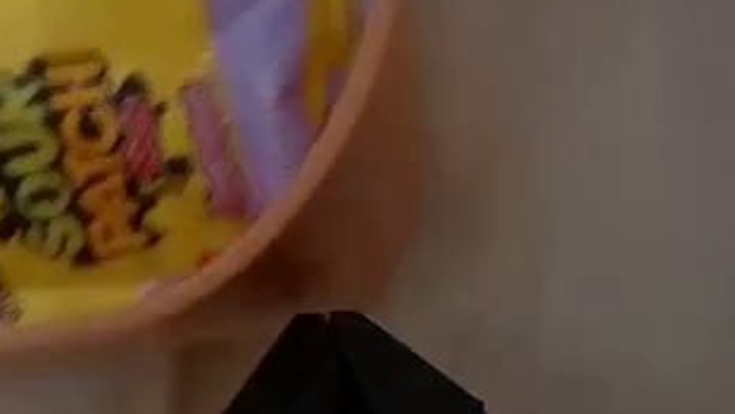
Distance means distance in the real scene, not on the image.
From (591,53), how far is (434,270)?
0.05 m

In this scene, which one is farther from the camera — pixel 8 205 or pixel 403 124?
pixel 403 124

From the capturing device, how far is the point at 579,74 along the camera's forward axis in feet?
0.50

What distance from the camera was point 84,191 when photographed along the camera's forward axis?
0.12 m

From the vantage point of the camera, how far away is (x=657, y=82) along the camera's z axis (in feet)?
0.48

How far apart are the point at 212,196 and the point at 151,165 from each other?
11mm

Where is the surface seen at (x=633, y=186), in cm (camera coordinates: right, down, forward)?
(4.6, -0.3, 14.4)

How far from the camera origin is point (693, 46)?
0.15m

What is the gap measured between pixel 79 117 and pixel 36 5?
0.065 feet

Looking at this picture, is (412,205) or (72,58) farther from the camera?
(412,205)

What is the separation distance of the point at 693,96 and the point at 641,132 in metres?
0.01

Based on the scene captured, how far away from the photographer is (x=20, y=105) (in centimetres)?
12.0

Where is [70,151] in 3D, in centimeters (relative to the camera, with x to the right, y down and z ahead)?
(-4.9, -0.9, 12.1)

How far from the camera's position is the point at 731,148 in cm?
14.2

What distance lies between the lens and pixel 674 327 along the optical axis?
0.445ft

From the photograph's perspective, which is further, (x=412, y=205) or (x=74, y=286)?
(x=412, y=205)

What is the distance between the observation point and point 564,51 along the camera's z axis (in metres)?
0.15

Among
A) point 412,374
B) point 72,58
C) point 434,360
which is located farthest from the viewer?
point 434,360

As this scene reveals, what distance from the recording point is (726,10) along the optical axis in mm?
149

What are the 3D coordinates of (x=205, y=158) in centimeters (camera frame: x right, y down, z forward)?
(-2.7, -0.8, 12.5)

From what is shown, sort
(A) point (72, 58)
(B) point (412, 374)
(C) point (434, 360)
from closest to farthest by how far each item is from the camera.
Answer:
(B) point (412, 374), (A) point (72, 58), (C) point (434, 360)

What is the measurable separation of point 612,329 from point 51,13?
0.353ft

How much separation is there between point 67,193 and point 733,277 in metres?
0.11
